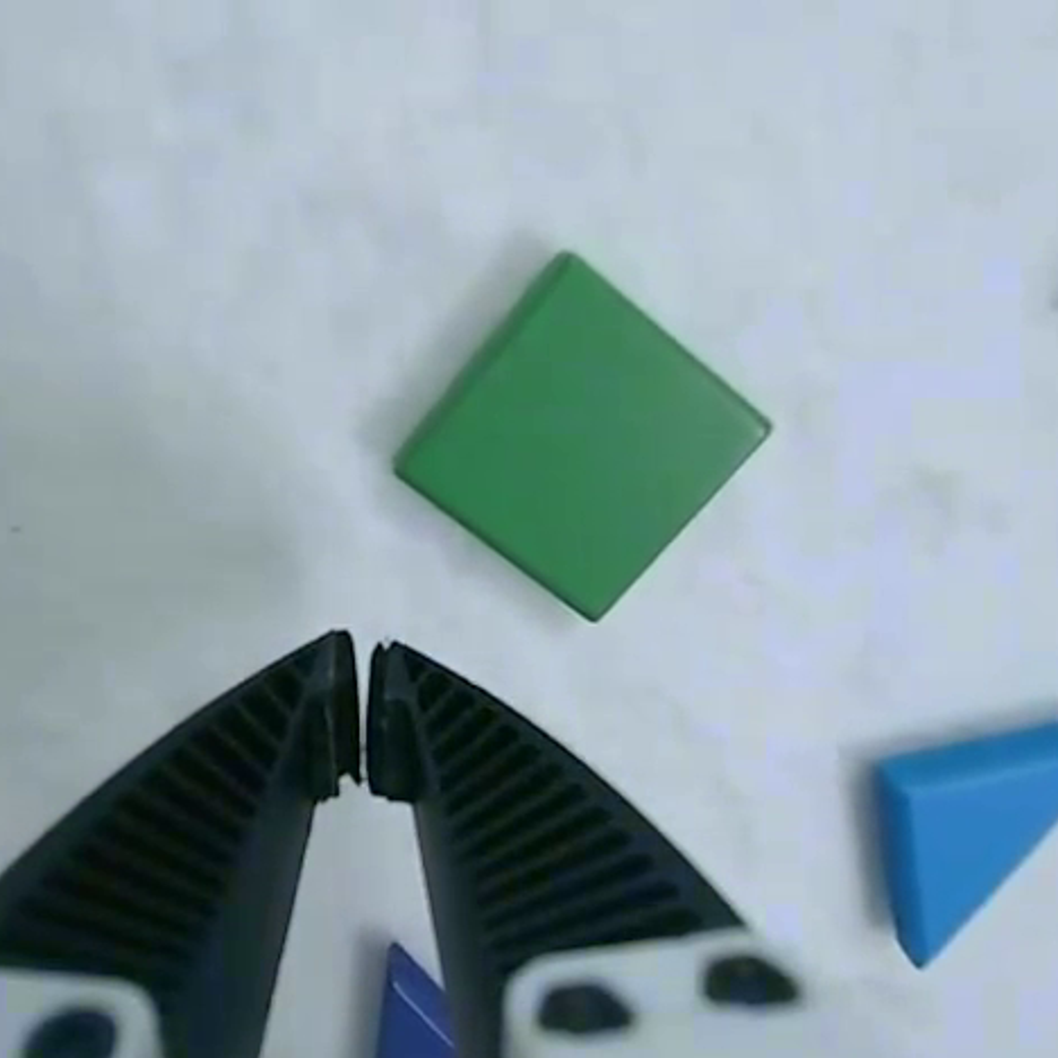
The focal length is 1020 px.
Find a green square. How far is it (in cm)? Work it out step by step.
Location: (582, 435)
Edges: (489, 545), (670, 334)
Apparent span = sqrt((670 - 489)**2 + (545 - 334)**2) = 278 px
Physical span ~ 3.6 cm
Distance = focal length * physical span / apparent span = 1020 * 3.6 / 278 = 13.2 cm
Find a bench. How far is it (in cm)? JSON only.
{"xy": [21, 272], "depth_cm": 13.9}
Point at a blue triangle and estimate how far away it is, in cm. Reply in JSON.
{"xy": [984, 819], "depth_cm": 15.5}
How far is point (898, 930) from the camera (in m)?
0.17
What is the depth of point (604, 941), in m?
0.09
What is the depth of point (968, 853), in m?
0.16
